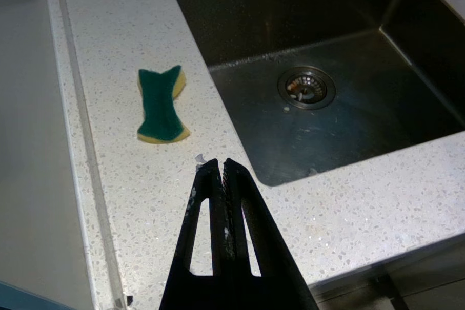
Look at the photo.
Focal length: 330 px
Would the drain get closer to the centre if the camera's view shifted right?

Yes

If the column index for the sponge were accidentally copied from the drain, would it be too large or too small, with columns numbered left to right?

Too large

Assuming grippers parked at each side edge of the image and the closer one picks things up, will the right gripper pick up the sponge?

No

